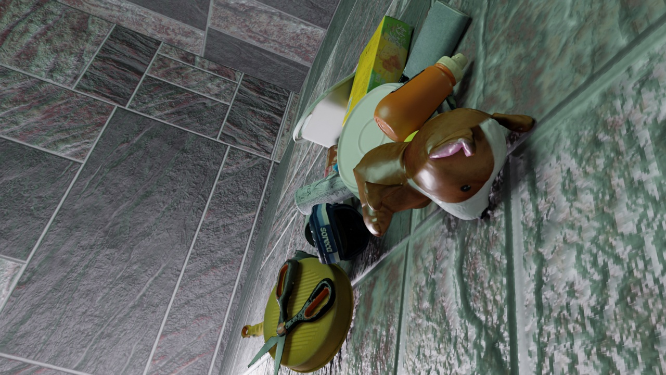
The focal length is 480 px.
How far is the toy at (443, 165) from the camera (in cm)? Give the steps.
Edges: (360, 161), (530, 129)
Actual span ≈ 18.4 cm
Apparent span = √((530 − 360)² + (161 − 129)²) = 173 px
Depth = focal length × actual span ÷ apparent span = 480 × 18.4 ÷ 173 = 51.1 cm
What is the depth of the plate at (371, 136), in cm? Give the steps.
Edges: (401, 83), (341, 179)
Actual span ≈ 18.0 cm
Apparent span = √((401 − 341)² + (179 − 83)²) = 113 px
Depth = focal length × actual span ÷ apparent span = 480 × 18.0 ÷ 113 = 76.5 cm
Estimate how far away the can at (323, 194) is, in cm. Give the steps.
Edges: (296, 206), (344, 183)
Actual span ≈ 10.7 cm
Apparent span = √((344 − 296)² + (206 − 183)²) = 53 px
Depth = focal length × actual span ÷ apparent span = 480 × 10.7 ÷ 53 = 96.9 cm
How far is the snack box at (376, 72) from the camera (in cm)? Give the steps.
Edges: (386, 15), (344, 122)
Actual span ≈ 24.8 cm
Apparent span = √((386 − 344)² + (122 − 15)²) = 115 px
Depth = focal length × actual span ÷ apparent span = 480 × 24.8 ÷ 115 = 103.5 cm
